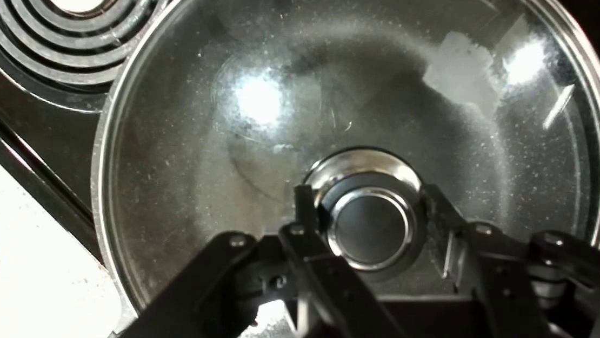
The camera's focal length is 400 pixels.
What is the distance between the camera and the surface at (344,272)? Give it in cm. Around 9.7 cm.
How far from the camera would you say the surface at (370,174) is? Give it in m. Around 0.160 m.
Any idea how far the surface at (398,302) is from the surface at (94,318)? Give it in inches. Around 14.3 in.
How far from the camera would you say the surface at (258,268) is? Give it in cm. Around 11.5 cm.
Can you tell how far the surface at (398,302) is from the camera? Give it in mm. Around 96 mm.
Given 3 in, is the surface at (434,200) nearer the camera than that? No.
